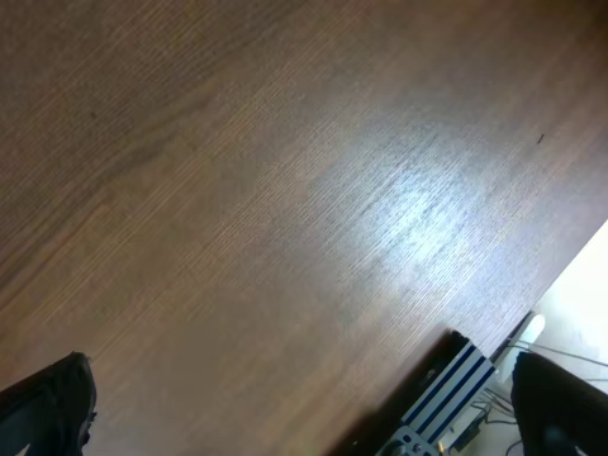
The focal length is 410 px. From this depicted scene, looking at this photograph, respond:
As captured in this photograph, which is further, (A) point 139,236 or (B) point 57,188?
(A) point 139,236

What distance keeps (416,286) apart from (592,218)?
0.236m

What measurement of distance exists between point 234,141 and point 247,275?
0.109m

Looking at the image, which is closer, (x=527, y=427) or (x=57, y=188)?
(x=527, y=427)

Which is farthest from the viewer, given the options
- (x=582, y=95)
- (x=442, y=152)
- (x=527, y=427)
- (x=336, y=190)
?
(x=582, y=95)

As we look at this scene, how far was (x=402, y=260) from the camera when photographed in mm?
389

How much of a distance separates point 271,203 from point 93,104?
14.6 centimetres

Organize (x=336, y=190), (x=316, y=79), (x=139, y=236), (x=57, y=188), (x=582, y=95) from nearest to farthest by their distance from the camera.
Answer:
(x=57, y=188)
(x=139, y=236)
(x=316, y=79)
(x=336, y=190)
(x=582, y=95)

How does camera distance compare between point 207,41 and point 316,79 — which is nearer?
point 207,41

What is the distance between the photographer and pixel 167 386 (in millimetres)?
333

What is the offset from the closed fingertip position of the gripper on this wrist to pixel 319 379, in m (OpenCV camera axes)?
(0.017, 0.107, 0.289)

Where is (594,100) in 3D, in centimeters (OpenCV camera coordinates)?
(30.3, -13.3, 43.3)

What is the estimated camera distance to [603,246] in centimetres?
50.7

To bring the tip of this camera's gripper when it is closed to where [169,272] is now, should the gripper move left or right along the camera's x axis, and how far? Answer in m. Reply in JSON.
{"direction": "left", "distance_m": 0.101}

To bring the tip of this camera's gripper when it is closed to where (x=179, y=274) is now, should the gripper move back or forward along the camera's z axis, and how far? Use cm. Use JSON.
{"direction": "forward", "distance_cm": 22.2}

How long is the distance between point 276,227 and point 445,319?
209 millimetres

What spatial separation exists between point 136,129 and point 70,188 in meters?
0.060

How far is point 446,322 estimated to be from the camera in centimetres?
42.4

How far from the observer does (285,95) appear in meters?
0.318

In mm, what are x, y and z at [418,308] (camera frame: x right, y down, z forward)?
(112, 79, 407)

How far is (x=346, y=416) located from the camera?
40.4 cm

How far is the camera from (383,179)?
363 millimetres

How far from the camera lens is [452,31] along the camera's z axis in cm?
35.8

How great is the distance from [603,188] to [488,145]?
0.576 ft

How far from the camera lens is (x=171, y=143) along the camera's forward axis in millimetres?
296

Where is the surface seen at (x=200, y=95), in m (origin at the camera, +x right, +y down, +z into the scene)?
(-0.075, -0.096, 0.296)

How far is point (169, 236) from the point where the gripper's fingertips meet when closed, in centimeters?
23.7
